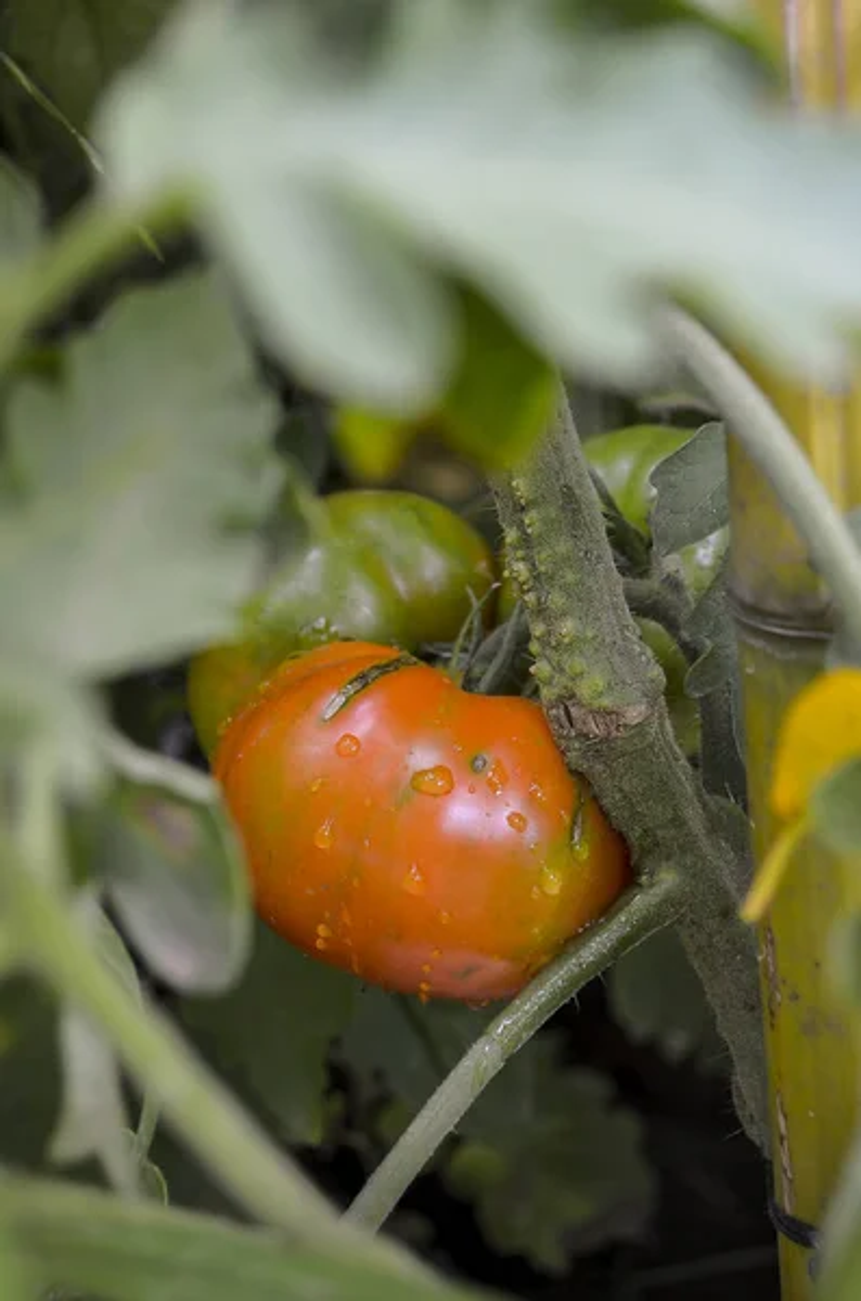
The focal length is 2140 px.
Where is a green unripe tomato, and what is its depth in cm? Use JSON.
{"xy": [350, 595], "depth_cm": 49.1}
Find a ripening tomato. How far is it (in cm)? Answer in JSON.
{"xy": [415, 825], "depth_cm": 40.3}
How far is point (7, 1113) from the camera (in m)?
0.356
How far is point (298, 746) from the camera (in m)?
0.417
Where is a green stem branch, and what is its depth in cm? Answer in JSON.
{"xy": [625, 733], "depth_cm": 39.7}
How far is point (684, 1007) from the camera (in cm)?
56.0
